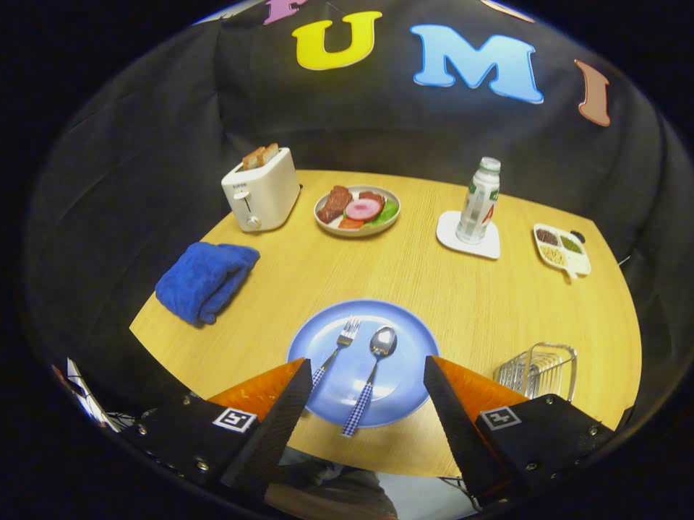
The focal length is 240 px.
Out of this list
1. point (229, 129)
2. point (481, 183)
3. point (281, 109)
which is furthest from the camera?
point (229, 129)

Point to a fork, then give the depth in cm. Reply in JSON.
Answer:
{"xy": [341, 341], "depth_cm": 31.0}

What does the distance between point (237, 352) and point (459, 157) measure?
74.7cm

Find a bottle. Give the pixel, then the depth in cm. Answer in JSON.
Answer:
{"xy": [479, 201], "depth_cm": 37.2}

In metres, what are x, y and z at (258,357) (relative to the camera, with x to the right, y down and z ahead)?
(-0.137, 0.164, 0.310)

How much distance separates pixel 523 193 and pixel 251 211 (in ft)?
2.474

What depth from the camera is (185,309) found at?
0.328 m

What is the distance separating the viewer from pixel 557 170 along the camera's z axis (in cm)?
43.1

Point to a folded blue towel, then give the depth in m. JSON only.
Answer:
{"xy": [205, 280], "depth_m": 0.351}

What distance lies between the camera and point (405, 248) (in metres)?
0.460

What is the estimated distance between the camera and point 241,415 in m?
0.064

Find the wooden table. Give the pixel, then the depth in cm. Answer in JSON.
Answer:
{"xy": [453, 289], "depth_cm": 36.7}

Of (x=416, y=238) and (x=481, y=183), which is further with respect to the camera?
(x=416, y=238)

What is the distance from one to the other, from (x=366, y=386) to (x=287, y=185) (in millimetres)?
520

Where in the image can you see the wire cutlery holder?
(538,370)

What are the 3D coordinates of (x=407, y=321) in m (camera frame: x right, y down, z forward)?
(0.085, 0.100, 0.319)

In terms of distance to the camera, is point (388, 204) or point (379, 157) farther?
point (379, 157)

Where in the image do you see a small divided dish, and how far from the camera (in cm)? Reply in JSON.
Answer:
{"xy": [561, 248], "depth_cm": 38.2}

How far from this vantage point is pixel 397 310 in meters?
0.328

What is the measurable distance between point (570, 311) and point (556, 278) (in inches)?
3.87

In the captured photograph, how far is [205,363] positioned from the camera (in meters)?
0.301

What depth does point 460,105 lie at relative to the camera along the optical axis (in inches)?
17.34

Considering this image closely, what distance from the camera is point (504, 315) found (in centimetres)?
30.9
